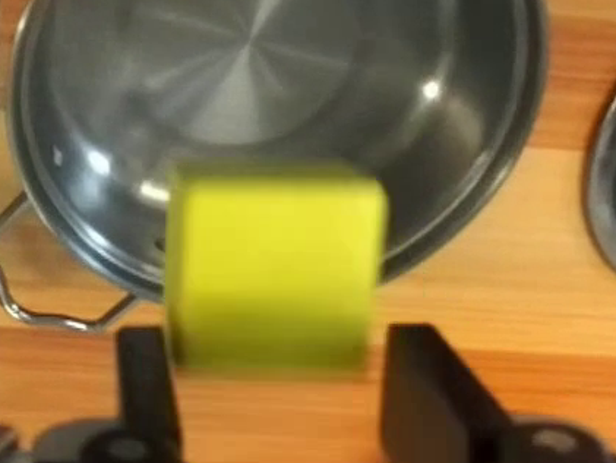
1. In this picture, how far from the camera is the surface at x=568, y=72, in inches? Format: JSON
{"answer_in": 9.5}
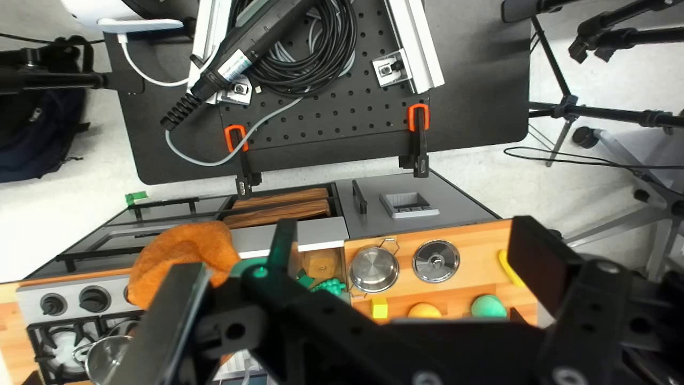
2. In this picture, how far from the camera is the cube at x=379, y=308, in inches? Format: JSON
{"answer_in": 31.6}
